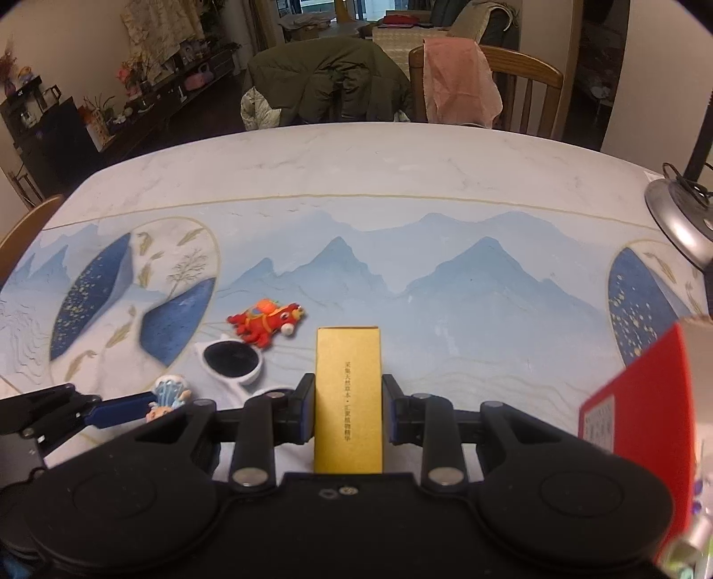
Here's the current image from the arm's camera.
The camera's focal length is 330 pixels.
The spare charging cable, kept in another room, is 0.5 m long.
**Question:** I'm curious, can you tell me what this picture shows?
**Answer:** A black two-jaw gripper has a gold box between its jaws at a table printed with blue mountains, with a red toy, white-framed sunglasses and a red box nearby, and chairs draped with clothing behind.

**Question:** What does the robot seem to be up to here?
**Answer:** Gripping a small box

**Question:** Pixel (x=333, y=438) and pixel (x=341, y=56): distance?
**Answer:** about 110.7 centimeters

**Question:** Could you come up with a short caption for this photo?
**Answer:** A black gripper holds a golden box over a table decorated with blue mountains.

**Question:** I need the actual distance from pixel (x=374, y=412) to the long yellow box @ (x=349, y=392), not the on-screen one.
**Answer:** about 1.3 centimeters

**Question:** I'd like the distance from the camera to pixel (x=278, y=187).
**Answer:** about 35.6 centimeters

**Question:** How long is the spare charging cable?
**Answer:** The spare charging cable is 0.5 m long.

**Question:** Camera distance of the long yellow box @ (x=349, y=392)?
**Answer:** about 13.1 centimeters

